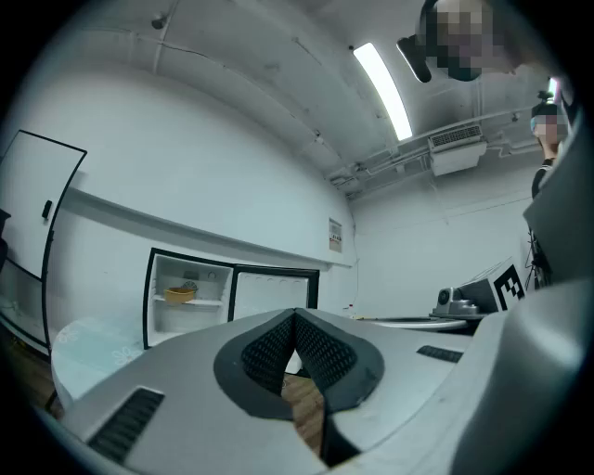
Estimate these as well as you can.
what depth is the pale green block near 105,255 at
I can't tell, because I don't see any pale green block.
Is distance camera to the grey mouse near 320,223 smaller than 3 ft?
I don't see any grey mouse in this image.
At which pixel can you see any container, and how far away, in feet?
181,294, 1.6 ft
